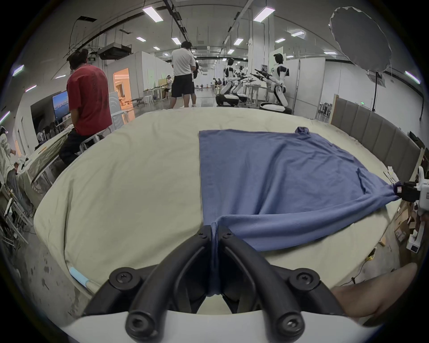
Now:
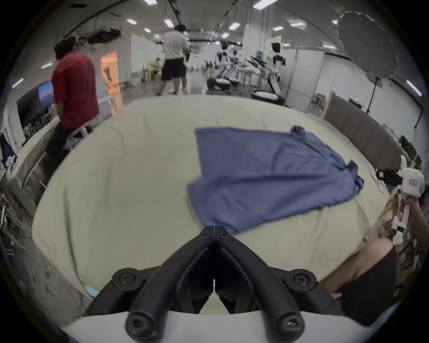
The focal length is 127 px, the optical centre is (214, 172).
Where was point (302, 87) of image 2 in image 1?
[308, 96]
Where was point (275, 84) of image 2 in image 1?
[281, 96]
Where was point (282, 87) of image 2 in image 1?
[289, 98]
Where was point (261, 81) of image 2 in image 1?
[268, 95]
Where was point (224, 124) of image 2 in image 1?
[228, 128]
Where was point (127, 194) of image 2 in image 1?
[126, 183]
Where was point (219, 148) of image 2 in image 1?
[220, 146]
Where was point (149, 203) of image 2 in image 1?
[144, 190]
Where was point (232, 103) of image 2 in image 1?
[237, 112]
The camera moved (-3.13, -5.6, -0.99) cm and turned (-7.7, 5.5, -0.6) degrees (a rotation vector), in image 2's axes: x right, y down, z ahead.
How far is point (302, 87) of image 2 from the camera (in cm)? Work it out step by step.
Same point in image 1: (308, 96)
Lens distortion: too large to triangulate
Depth ≈ 214.0 cm
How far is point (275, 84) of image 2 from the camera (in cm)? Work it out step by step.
Same point in image 1: (281, 96)
Lens distortion: too large to triangulate
Depth ≈ 209.3 cm
